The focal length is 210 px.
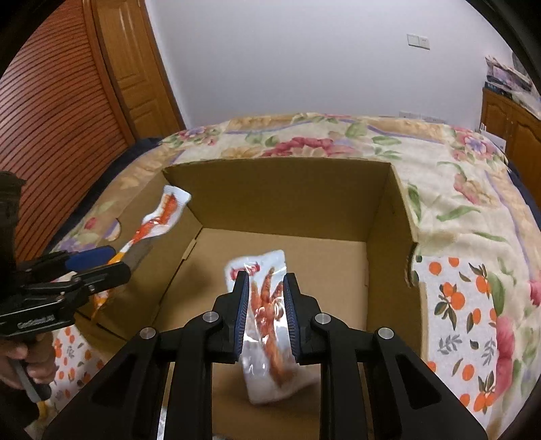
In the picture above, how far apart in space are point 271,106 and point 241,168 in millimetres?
1438

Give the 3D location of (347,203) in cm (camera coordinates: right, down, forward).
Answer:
(9.7, -2.5, 23.2)

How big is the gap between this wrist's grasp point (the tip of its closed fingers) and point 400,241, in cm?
10.8

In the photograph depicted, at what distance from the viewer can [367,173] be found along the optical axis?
19.8cm

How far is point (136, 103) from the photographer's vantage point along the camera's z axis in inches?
45.58

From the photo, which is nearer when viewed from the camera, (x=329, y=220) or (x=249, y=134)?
(x=329, y=220)

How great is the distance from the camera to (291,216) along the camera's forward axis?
0.903ft

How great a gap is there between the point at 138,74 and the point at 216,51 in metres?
0.636

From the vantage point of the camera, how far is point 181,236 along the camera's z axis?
0.312 metres

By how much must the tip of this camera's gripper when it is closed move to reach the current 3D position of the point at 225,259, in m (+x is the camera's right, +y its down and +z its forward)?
(-0.058, 0.014, 0.166)

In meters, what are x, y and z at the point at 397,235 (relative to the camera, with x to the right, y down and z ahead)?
(0.110, 0.009, 0.148)

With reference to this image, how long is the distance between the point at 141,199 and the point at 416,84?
1679mm

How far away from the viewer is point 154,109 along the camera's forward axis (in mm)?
1325

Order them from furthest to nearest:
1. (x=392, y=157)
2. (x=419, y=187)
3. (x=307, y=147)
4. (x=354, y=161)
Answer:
(x=307, y=147) → (x=392, y=157) → (x=419, y=187) → (x=354, y=161)

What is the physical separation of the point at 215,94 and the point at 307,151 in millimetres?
1337

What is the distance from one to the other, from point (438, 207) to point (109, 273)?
500 mm

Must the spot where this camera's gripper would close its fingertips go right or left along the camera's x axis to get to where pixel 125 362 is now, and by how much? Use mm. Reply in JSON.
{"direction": "left", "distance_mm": 49}

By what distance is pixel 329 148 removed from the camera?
542 millimetres

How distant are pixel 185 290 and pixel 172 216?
0.504ft

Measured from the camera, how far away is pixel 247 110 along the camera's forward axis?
1488 millimetres

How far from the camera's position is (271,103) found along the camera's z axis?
139.2 centimetres

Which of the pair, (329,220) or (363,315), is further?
(329,220)

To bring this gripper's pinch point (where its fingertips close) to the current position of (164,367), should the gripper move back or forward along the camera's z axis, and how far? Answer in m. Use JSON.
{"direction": "back", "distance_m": 0.072}

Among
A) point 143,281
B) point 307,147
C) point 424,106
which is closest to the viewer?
point 143,281

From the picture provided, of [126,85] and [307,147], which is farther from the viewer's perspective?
[126,85]

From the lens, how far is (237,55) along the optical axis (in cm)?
114.1

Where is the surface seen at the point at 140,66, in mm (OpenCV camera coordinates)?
(-973, -1236, 1056)
